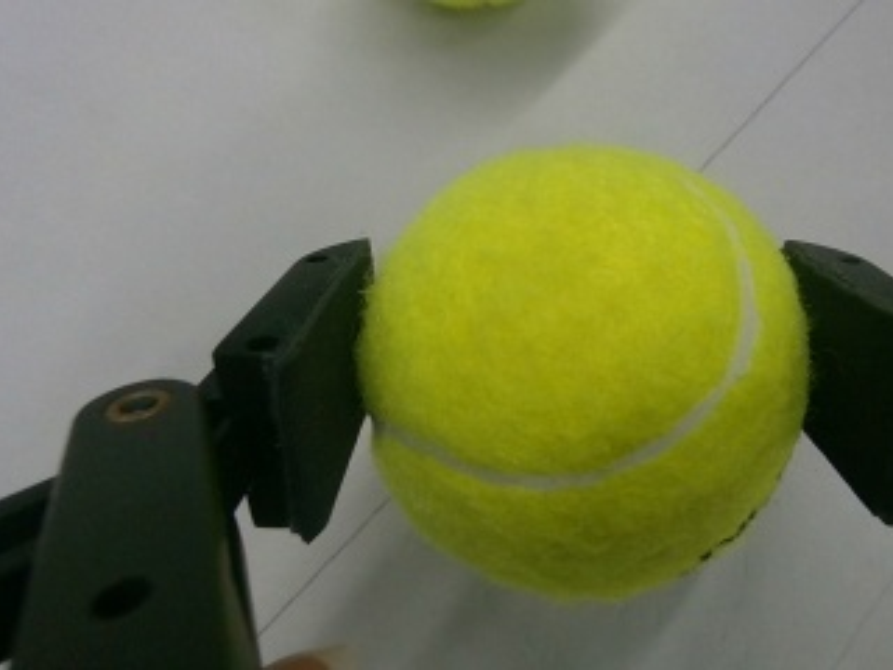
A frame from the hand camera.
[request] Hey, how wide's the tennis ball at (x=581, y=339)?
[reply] 6.5 cm
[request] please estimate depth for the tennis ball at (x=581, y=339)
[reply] 7.6 cm
